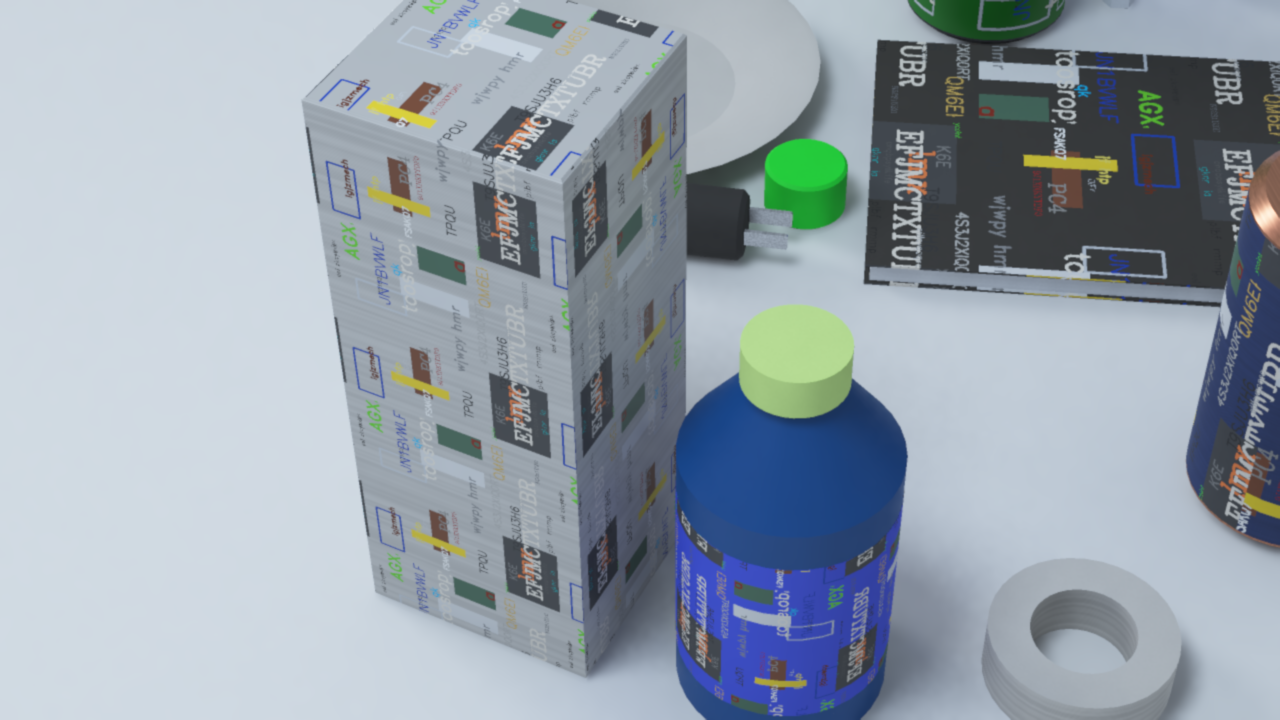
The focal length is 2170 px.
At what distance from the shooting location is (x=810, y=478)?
1.885 feet

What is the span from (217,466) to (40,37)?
0.268 metres

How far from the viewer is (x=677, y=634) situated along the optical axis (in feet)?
2.124

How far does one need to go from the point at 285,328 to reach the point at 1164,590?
0.316 metres

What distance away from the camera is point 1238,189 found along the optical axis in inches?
31.81

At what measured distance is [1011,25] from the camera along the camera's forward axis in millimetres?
880

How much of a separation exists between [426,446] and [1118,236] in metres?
0.297

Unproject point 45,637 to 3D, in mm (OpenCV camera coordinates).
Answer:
(-185, 86, 675)

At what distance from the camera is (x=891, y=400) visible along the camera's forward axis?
0.744m

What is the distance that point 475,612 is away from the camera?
2.182ft

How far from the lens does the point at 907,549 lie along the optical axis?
0.696 meters

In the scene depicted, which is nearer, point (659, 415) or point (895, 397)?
point (659, 415)

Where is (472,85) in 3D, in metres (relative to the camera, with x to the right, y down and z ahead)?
(-0.043, -0.070, 0.552)

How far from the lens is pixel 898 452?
59.4cm

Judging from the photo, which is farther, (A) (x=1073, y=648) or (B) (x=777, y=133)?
(B) (x=777, y=133)

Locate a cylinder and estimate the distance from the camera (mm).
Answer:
(806, 182), 797 mm

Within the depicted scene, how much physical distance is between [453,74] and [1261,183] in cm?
24.4

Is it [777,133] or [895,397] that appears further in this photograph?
[777,133]
